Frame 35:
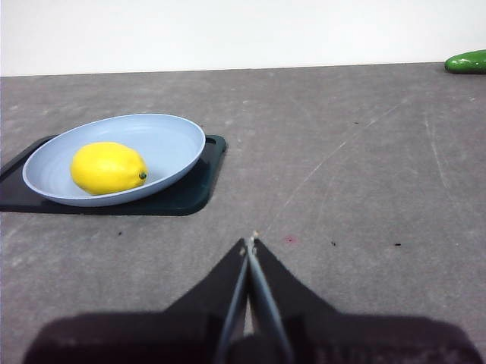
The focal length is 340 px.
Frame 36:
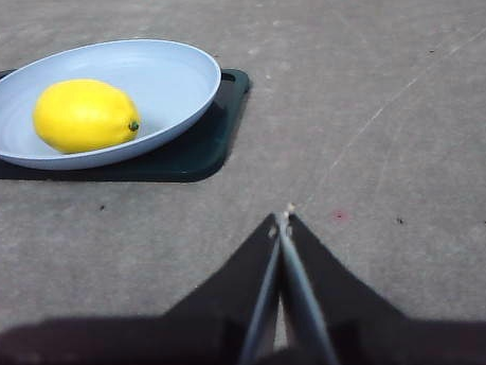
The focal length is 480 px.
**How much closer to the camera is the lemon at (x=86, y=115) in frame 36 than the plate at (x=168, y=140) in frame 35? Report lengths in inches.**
4.8 inches

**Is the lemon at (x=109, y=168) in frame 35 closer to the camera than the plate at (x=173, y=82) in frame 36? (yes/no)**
Yes

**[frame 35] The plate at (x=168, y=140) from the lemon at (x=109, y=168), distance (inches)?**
5.2 inches

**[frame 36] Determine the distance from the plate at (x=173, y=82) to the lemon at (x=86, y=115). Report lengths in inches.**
4.8 inches

